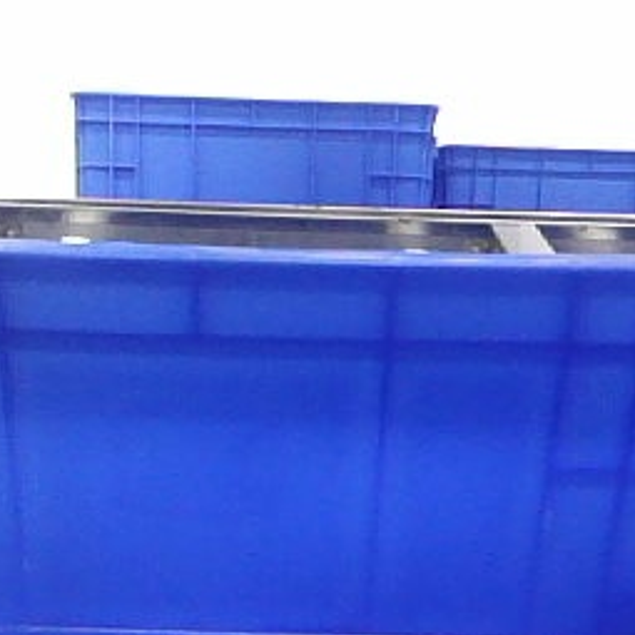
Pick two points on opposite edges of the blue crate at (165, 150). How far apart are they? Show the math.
True size ≈ 42.8 cm
Edges: (79, 145), (432, 158)
Size in the image = sqrt((432 - 79)^2 + (158 - 145)^2) = 353 px
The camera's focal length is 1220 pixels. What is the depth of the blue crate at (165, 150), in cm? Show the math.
Distance = focal length * true size / size in the image = 1220 * 42.8 / 353 = 147.9 cm
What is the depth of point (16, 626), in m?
0.494
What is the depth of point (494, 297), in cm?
43.2
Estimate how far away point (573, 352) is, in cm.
44.1
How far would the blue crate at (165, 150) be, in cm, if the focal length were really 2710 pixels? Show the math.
Distance = focal length * true size / size in the image = 2710 * 42.8 / 353 = 328.6 cm
